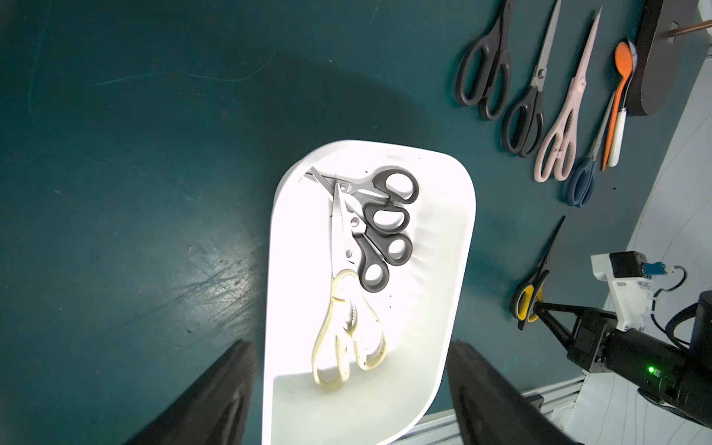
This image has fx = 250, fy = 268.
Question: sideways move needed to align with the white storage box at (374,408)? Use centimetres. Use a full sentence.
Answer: I need to move sideways to line up with the white storage box at (374,408), and the move is 2.2 cm right.

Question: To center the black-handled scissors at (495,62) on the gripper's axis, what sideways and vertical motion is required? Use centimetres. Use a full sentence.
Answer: In the gripper's frame, pointing the fingers straight at the black-handled scissors at (495,62) calls for a shift of 14.4 cm right and 10.5 cm up.

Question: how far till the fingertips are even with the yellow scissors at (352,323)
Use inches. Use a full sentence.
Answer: The axial distance from the jaws to the yellow scissors at (352,323) is 4.4 in.

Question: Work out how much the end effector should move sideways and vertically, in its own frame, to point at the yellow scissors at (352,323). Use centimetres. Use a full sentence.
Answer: Aligning the claw with the yellow scissors at (352,323) in the tool frame takes 0.1 cm left and 11.1 cm down.

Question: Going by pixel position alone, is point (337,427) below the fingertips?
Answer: Yep.

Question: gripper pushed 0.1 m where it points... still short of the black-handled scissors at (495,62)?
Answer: yep

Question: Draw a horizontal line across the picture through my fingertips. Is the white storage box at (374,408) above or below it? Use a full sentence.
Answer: The white storage box at (374,408) appears below the fingertips in the picture.

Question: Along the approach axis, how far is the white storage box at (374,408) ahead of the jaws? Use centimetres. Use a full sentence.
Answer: The white storage box at (374,408) lies ahead of the gripper tips, along the gripper axis, by 8.0 cm.

